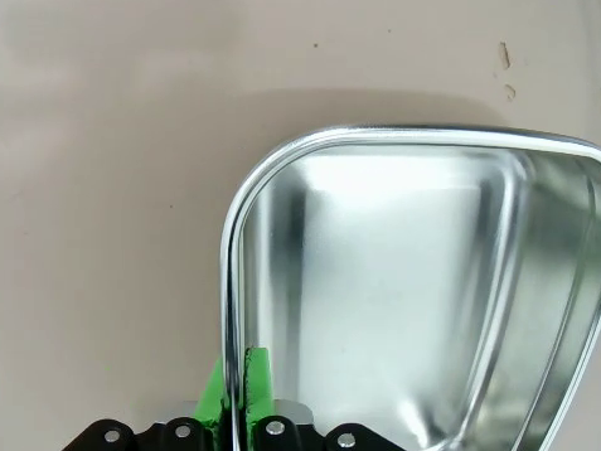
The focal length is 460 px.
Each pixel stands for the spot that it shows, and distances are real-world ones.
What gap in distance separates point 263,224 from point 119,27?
8.5cm

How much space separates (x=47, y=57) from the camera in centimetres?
13.3

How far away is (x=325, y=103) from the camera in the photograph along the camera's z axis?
0.497 feet

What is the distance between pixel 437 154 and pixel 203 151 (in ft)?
0.273

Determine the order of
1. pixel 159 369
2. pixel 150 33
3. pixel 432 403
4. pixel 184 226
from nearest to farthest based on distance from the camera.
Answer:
1. pixel 150 33
2. pixel 184 226
3. pixel 159 369
4. pixel 432 403

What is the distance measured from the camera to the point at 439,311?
0.184 m

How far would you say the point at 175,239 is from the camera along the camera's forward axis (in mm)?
162

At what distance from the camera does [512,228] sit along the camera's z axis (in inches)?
6.88

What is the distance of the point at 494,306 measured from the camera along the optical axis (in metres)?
0.186

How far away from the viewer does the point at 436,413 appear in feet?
0.670

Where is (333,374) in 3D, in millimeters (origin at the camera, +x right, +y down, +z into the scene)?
(15, 63, 187)

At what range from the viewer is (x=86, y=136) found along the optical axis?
0.474 ft

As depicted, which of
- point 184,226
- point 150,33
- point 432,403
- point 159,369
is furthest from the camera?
point 432,403

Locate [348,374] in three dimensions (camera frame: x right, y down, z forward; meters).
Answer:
(0.021, 0.064, 0.188)

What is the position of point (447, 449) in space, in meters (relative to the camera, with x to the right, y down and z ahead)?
(0.079, 0.115, 0.212)

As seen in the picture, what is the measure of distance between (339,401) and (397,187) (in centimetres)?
9.8

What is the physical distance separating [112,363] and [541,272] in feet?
0.604

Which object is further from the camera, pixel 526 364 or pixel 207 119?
pixel 526 364

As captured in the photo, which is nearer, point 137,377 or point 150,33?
point 150,33

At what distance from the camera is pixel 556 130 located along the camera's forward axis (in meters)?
0.164

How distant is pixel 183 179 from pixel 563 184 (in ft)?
0.466

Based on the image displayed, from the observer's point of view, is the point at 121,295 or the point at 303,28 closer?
the point at 303,28

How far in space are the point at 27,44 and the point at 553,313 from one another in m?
0.225
